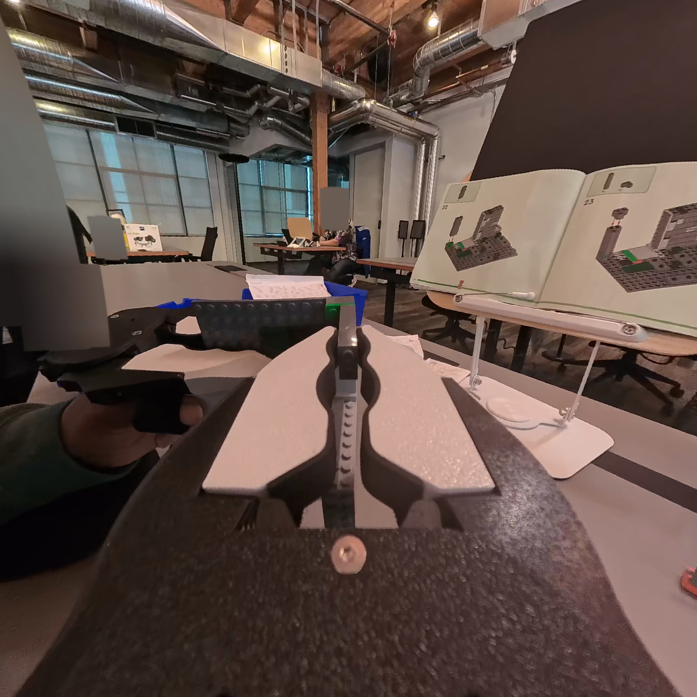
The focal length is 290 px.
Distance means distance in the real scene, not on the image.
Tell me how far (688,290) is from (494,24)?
11.898 ft

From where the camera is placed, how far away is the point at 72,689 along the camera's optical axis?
0.04 meters

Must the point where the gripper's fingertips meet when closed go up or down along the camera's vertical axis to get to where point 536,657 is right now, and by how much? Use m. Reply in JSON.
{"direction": "down", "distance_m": 0.050}

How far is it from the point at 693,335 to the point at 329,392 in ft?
1.25

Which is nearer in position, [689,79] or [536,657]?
[536,657]

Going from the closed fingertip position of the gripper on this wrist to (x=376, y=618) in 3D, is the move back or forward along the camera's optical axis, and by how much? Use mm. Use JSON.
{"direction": "back", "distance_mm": 102}

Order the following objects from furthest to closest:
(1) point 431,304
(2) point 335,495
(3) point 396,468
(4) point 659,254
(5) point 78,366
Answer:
(1) point 431,304, (4) point 659,254, (5) point 78,366, (2) point 335,495, (3) point 396,468

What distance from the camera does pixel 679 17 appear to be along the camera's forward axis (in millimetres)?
337

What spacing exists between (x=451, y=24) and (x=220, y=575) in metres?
5.54

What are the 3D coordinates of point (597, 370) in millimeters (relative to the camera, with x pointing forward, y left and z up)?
(2295, -1955, -175)

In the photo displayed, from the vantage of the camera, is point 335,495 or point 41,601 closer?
point 335,495

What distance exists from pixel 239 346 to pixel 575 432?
0.47 m

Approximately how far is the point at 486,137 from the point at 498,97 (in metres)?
5.14

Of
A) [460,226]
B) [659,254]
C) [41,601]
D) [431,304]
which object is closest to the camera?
[41,601]

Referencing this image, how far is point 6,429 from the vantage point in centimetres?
23.2

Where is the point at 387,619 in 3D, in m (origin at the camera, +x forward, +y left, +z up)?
(0.042, -0.006, -0.039)

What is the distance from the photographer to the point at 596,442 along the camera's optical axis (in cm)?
39.4

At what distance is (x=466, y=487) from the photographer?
6.4cm

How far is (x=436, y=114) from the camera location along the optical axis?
4788 millimetres

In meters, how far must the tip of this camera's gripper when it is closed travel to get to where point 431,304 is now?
2.49

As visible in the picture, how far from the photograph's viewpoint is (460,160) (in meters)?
4.66

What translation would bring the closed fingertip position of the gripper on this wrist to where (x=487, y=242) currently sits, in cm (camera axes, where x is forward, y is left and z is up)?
(27.7, -20.0, 14.4)

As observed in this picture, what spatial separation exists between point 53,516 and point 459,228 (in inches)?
23.02

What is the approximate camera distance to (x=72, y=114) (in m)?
4.87

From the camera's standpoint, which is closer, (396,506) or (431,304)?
(396,506)

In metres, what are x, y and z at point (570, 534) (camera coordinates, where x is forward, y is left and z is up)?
(0.056, -0.042, -0.036)

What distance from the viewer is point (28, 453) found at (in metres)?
0.22
